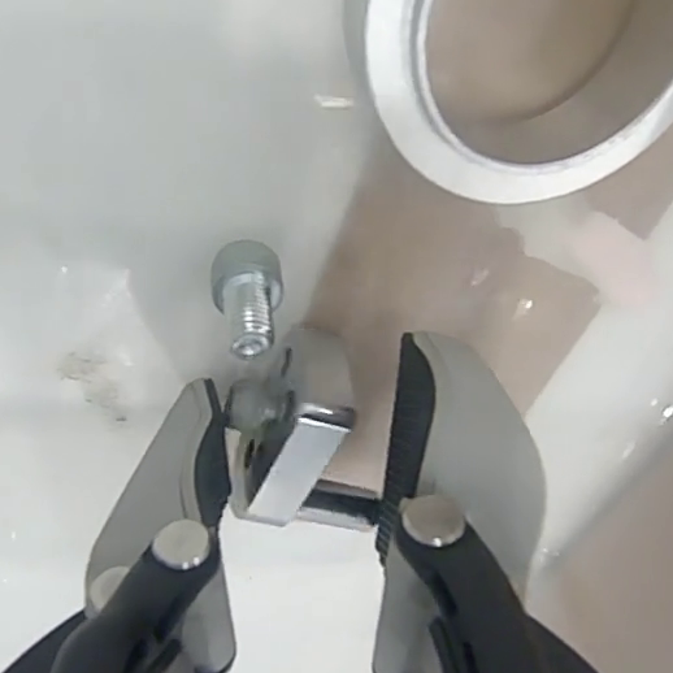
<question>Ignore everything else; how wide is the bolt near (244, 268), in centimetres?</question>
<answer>1.2 cm.</answer>
